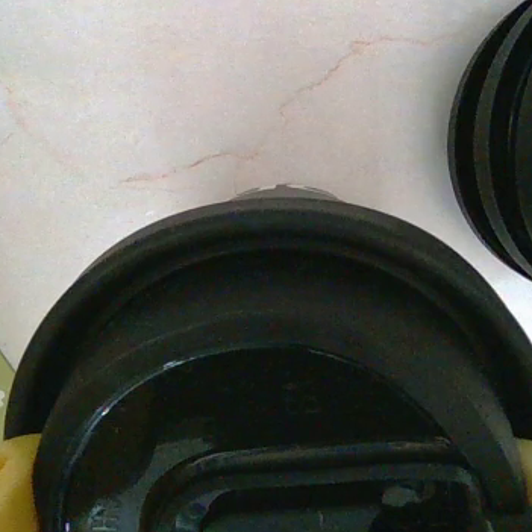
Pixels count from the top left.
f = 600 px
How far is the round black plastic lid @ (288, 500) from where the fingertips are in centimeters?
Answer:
1.4 centimeters
